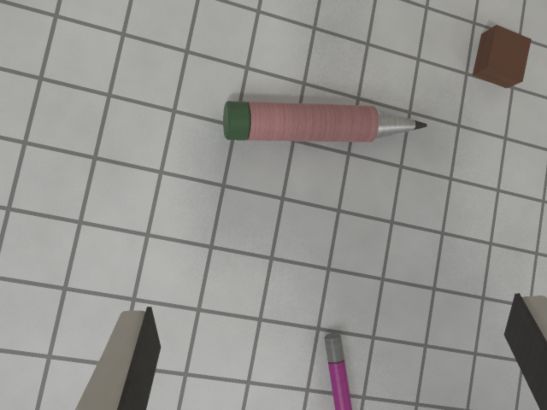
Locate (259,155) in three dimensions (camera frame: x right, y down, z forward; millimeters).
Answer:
(-7, -25, 271)

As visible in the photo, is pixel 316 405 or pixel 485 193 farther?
pixel 485 193

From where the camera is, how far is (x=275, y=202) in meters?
0.271

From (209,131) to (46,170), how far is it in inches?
3.07

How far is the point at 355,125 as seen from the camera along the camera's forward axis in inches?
10.40

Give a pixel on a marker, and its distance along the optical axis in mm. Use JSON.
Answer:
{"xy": [310, 122], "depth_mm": 258}

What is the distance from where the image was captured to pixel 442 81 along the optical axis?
298 millimetres

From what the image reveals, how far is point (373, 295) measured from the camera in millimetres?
280

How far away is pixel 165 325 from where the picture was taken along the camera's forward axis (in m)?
0.255

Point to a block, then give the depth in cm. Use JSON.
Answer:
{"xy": [502, 56], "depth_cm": 29.2}

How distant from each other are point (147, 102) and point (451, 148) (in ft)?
0.549

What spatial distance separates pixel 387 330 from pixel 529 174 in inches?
4.96

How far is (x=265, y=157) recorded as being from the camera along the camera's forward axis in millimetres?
271

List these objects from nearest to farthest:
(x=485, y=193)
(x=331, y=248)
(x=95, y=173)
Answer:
(x=95, y=173), (x=331, y=248), (x=485, y=193)

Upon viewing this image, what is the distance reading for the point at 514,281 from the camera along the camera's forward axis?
0.301 meters

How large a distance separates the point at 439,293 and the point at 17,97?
235 millimetres

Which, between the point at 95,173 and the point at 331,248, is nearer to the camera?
the point at 95,173

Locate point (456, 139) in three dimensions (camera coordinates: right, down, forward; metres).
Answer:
(0.104, -0.037, 0.298)

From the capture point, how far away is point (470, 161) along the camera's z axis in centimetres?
29.9
